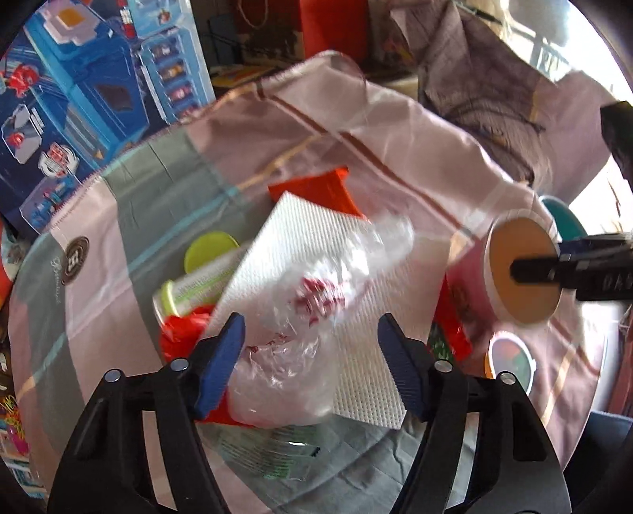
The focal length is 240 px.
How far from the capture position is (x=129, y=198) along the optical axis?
278 millimetres

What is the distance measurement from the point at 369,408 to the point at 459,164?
268 mm

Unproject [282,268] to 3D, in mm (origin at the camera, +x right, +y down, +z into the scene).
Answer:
(-17, 7, 154)

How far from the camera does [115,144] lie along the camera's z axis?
0.797ft

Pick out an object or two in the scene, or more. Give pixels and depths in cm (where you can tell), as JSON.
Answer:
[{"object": "crumpled clear plastic bag", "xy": [301, 340]}, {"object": "white napkin", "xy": [279, 239], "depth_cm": 16.6}, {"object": "green-lidded tub", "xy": [198, 277], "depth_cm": 15.0}]

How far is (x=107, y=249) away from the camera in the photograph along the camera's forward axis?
0.234 metres

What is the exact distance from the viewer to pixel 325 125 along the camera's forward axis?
11.59 inches

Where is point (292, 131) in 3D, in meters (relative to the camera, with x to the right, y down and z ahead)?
(-0.023, -0.169, 0.298)

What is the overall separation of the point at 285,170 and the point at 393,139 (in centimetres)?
13.3

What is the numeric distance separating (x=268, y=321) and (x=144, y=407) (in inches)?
3.28

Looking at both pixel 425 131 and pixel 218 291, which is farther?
pixel 425 131

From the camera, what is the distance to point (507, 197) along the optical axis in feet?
0.688

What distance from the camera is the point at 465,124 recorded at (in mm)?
378

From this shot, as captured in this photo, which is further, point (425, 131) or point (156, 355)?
point (425, 131)

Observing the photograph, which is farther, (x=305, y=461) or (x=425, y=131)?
(x=425, y=131)

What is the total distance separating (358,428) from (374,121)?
1.072 ft

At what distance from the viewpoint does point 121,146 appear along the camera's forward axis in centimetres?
25.3

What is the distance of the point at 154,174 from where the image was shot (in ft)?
0.974
